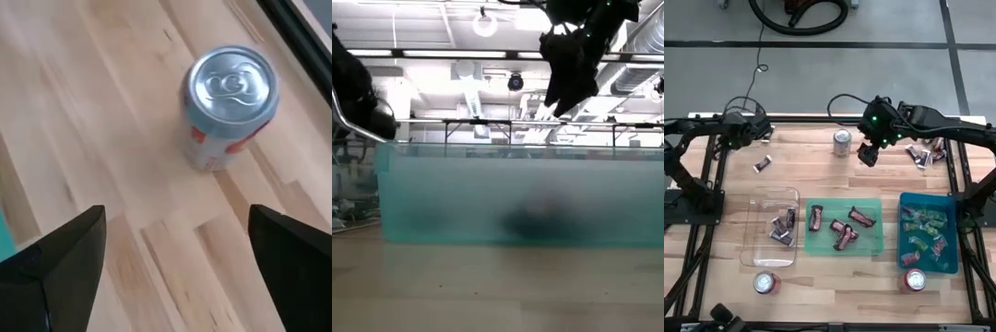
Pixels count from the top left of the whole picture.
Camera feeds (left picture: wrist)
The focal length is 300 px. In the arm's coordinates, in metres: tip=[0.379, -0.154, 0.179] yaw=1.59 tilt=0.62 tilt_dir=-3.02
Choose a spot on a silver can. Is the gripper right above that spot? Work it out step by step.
Silver can: at (230, 105)
Spot straight below the gripper: (179, 233)
Error right in the picture ≈ 0.032 m
Error up in the picture ≈ 0.072 m
Picture right, in the arm's axes = (cos(yaw), sin(yaw)) = (cos(1.59), sin(1.59)) = (-0.019, 1.000)
Picture up, in the arm's axes = (-sin(yaw), cos(yaw)) = (-1.000, -0.019)
Move = error right × picture right + error up × picture up = 0.032 × (-0.019, 1.000) + 0.072 × (-1.000, -0.019) = (-0.073, 0.031) m
Target = tip + move = (0.379, -0.154) + (-0.073, 0.031) = (0.306, -0.123) m
Distance to move = √((-0.073)² + 0.031²) = 0.079 m
Lined up (within 0.02 m)? 0.079 ≥ 0.02, so no
